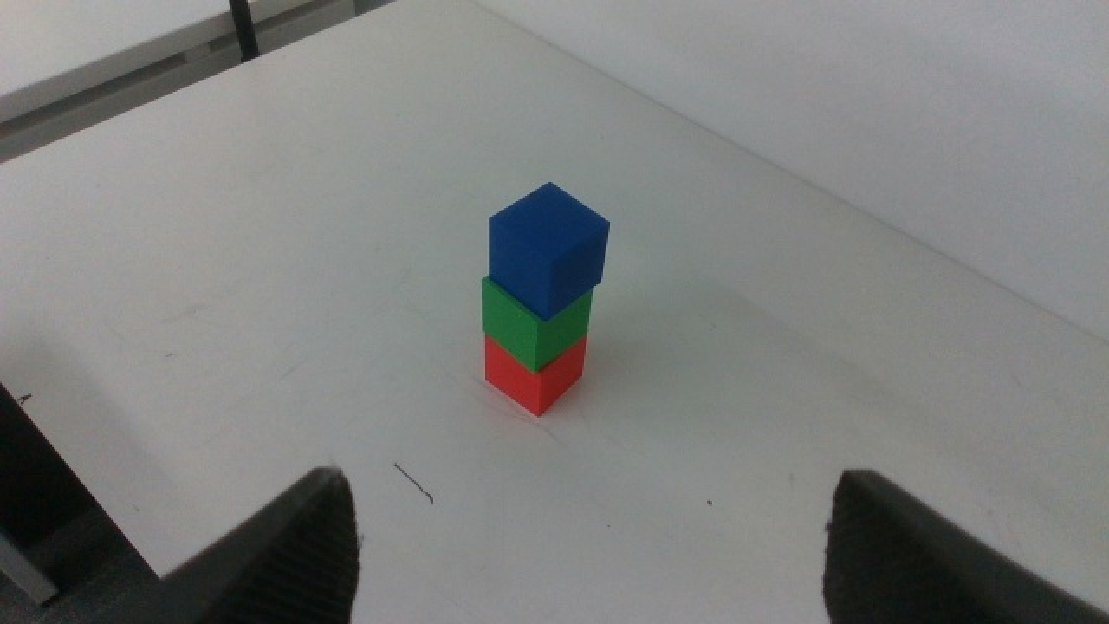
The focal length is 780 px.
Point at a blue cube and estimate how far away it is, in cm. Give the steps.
Pixel: (548, 234)
Endpoints: (510, 294), (582, 202)
Apparent size = √((582 - 510)² + (294 - 202)²) = 117 px
Actual size ≈ 7.0 cm
Depth = focal length × actual size / apparent size = 780 × 7.0 / 117 = 46.7 cm
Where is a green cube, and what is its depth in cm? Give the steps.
Pixel: (532, 338)
Endpoints: (482, 320), (585, 334)
Apparent size = √((585 - 482)² + (334 - 320)²) = 104 px
Actual size ≈ 6.9 cm
Depth = focal length × actual size / apparent size = 780 × 6.9 / 104 = 51.8 cm
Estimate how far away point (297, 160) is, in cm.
69.7
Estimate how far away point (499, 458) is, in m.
0.52
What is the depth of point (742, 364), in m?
0.58
